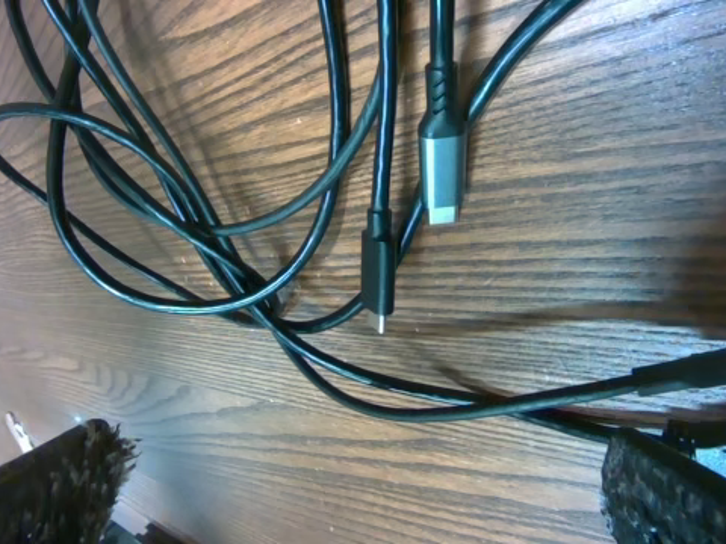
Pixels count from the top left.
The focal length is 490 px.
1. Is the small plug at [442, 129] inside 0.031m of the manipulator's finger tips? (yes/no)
No.
